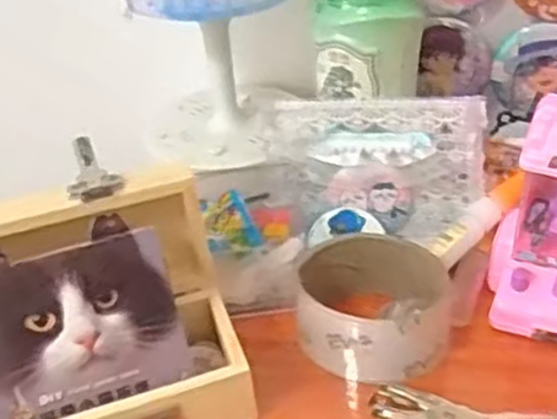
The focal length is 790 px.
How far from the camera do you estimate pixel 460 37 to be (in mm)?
571

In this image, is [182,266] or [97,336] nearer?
[97,336]

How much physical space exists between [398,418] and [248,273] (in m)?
0.141

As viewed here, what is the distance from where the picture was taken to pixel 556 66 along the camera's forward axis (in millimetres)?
559

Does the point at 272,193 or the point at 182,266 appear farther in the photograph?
the point at 272,193

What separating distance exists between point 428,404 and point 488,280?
0.111 m

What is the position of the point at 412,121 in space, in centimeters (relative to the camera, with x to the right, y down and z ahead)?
(8.8, -5.8, 51.4)

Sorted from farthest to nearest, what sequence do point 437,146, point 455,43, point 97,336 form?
point 455,43 > point 437,146 > point 97,336

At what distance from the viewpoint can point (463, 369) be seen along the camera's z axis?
468mm

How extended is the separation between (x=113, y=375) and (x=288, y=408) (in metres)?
0.099

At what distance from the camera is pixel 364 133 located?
1.724 feet

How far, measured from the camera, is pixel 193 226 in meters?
0.467

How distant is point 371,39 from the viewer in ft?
1.657

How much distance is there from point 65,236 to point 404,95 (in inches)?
9.27

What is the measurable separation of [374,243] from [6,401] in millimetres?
229

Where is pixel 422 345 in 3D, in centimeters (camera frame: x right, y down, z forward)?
(8.4, 7.9, 45.4)

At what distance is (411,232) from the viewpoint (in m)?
0.550

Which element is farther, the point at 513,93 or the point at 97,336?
the point at 513,93

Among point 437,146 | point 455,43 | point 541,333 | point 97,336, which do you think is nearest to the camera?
point 97,336

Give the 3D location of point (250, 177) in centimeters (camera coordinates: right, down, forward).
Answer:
(-1.9, -2.2, 55.1)

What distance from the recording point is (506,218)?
20.44 inches

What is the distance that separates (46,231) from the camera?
0.427m

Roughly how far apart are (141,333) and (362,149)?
0.635ft
